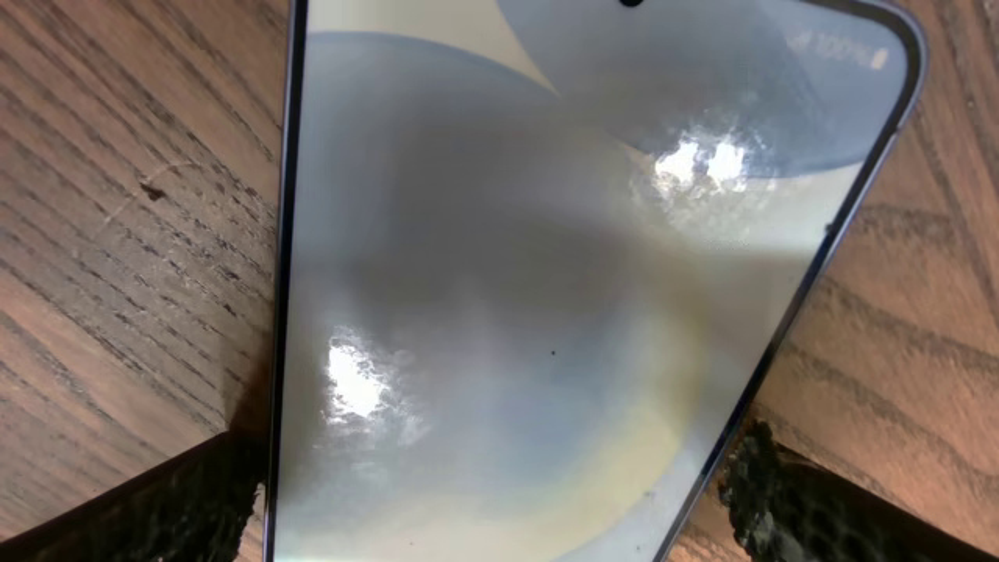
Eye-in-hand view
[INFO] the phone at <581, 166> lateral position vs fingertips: Right by 13 mm
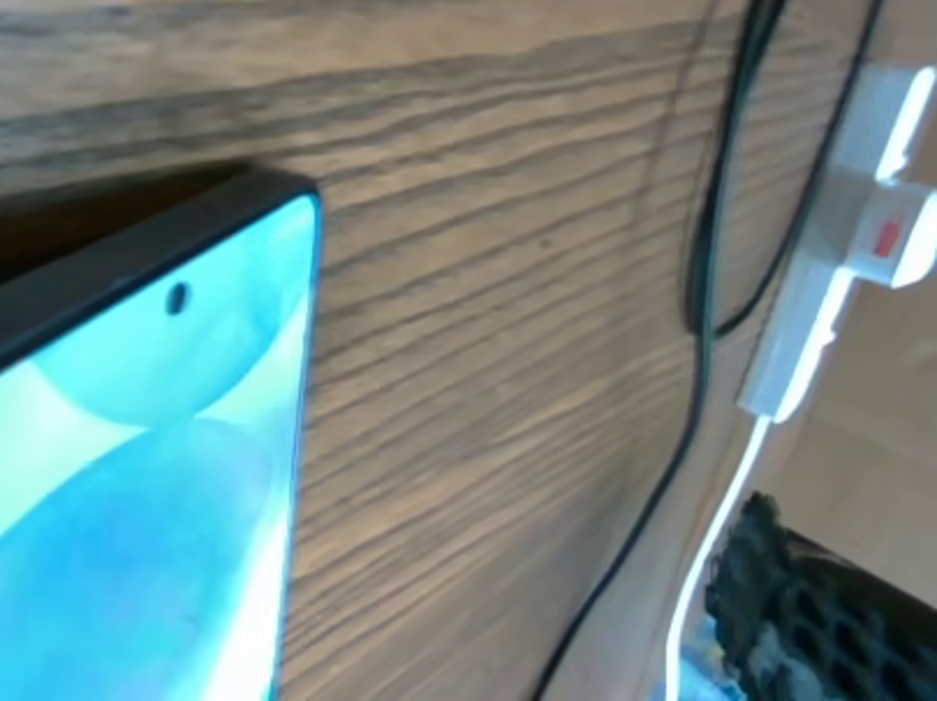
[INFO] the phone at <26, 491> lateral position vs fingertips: Left by 31 mm
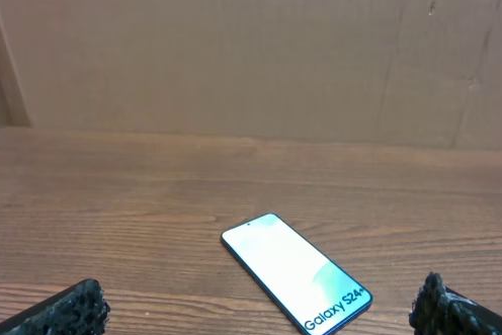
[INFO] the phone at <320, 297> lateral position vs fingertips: Right by 49 mm
